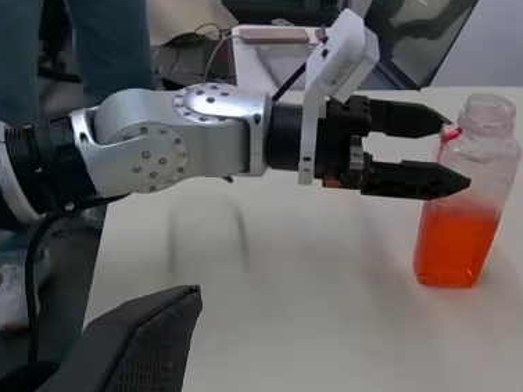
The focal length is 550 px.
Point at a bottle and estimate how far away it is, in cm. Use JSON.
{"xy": [459, 223], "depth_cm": 40.7}
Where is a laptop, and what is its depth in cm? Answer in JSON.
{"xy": [419, 11], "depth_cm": 104.8}
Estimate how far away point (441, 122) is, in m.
0.418
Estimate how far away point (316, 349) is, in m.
0.392
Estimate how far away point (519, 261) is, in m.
0.484
